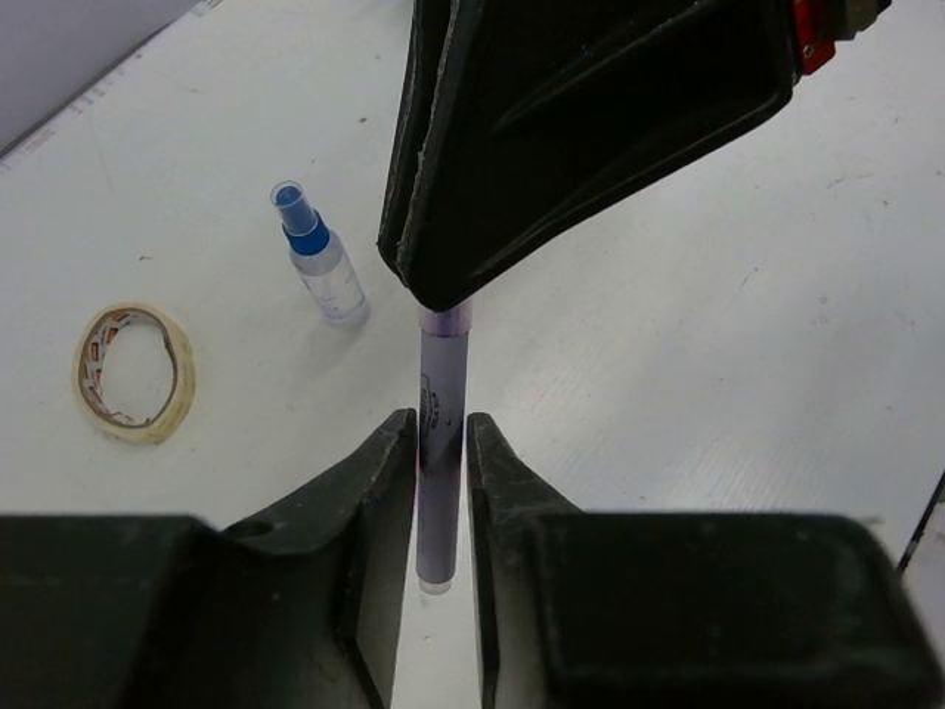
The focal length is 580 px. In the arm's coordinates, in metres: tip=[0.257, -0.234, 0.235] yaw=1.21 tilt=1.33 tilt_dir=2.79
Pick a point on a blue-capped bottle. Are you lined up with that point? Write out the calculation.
Blue-capped bottle: at (316, 250)
Going straight down, the gripper lands at: (440, 425)
Gap right in the picture ≈ -0.084 m
Gap up in the picture ≈ 0.145 m
Picture right, in the arm's axes = (cos(yaw), sin(yaw)) = (cos(1.21), sin(1.21)) = (0.353, 0.936)
Picture up, in the arm's axes = (-sin(yaw), cos(yaw)) = (-0.936, 0.353)
Move = gap right · picture right + gap up · picture up = -0.084 · (0.353, 0.936) + 0.145 · (-0.936, 0.353) = (-0.165, -0.027) m
Target = tip + move = (0.257, -0.234) + (-0.165, -0.027) = (0.092, -0.261) m
Length of the move = √((-0.165)² + (-0.027)²) = 0.167 m
Lined up (within 0.02 m)? 0.167 ≥ 0.02, so no
